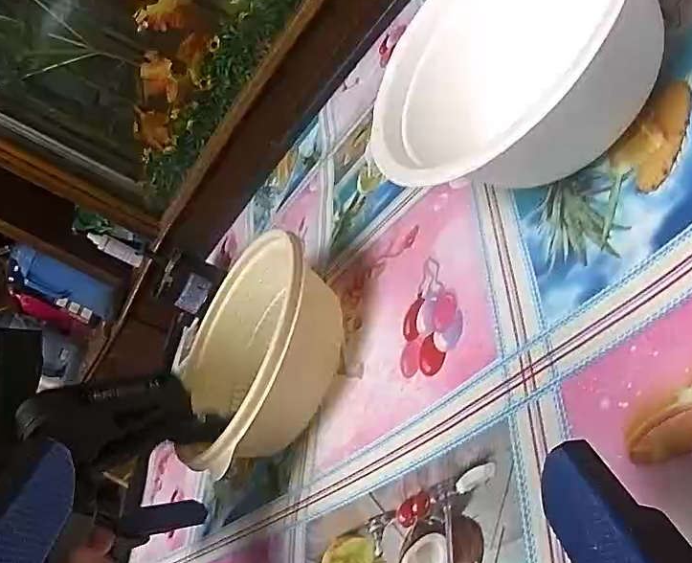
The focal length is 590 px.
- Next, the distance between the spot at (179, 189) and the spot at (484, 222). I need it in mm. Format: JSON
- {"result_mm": 1331}
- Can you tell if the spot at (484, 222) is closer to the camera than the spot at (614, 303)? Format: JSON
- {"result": false}
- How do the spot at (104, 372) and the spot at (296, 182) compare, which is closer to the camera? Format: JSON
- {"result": "spot at (296, 182)"}
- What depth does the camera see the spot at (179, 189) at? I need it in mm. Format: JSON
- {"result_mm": 1470}
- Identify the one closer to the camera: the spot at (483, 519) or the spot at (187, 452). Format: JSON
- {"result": "spot at (483, 519)"}
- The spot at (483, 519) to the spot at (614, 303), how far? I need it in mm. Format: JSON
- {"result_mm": 80}
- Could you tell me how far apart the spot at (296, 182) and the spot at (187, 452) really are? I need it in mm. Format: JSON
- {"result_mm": 292}
